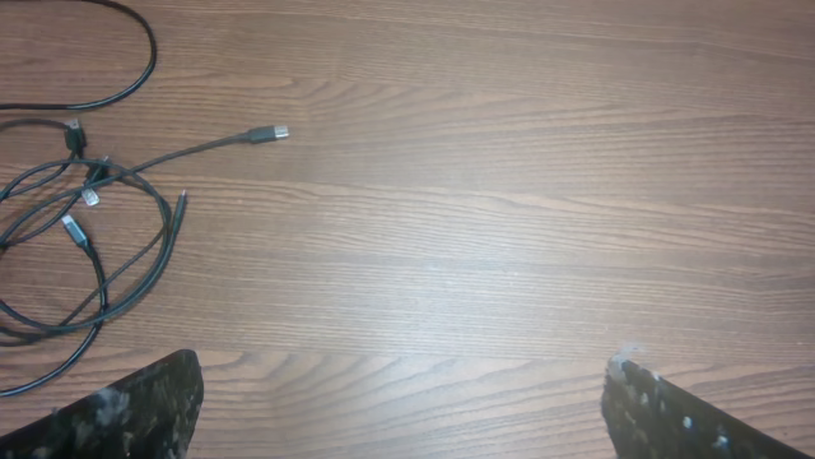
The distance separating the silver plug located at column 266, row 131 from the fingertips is 37 cm.
